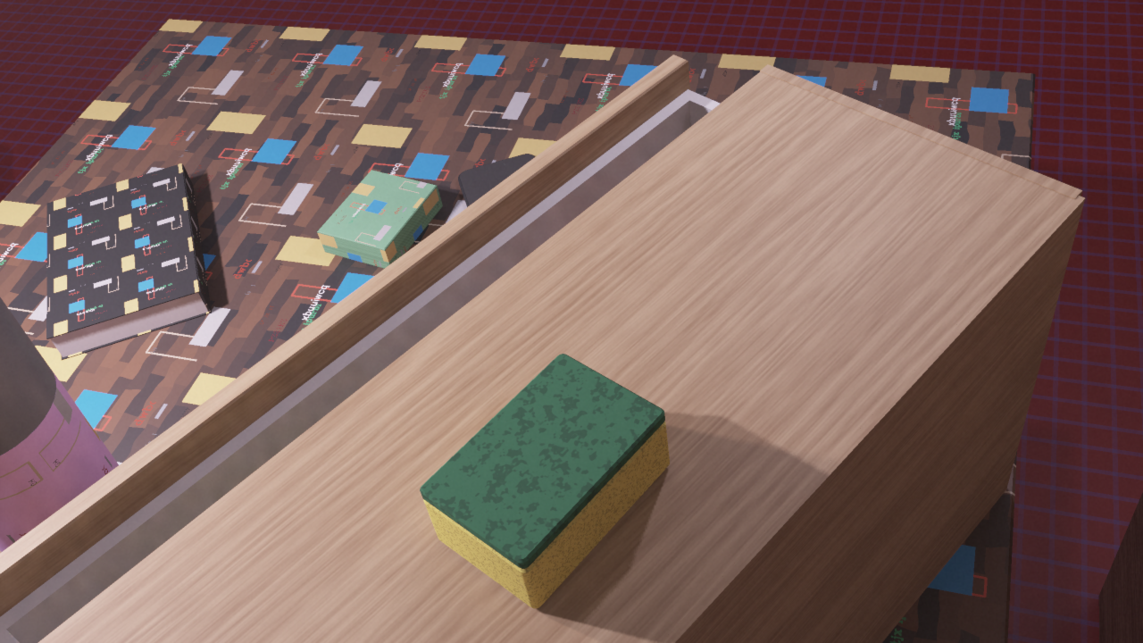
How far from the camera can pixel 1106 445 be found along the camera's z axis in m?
1.750

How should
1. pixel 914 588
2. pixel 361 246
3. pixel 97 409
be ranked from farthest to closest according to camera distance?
1. pixel 361 246
2. pixel 97 409
3. pixel 914 588

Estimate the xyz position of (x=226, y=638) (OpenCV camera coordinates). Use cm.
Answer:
(-13.5, 12.4, 44.3)

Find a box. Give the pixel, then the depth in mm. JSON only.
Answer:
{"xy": [380, 219], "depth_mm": 952}

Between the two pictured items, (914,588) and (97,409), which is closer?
(914,588)

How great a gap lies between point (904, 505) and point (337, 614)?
28.5 centimetres

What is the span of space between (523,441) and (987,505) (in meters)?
0.390

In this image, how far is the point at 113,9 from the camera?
3.081 m

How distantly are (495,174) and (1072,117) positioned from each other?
66.94 inches

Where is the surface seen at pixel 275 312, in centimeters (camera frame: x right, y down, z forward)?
(-24.3, -0.8, 92.7)

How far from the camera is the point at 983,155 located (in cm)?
57.9

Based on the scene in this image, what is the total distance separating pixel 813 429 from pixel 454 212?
56.5 centimetres

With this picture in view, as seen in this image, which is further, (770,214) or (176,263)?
(176,263)

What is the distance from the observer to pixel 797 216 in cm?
56.6

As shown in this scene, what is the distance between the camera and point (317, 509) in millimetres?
480

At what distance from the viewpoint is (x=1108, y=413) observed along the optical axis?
1790 millimetres

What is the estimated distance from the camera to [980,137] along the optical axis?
0.966 metres

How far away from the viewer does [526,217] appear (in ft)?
2.090
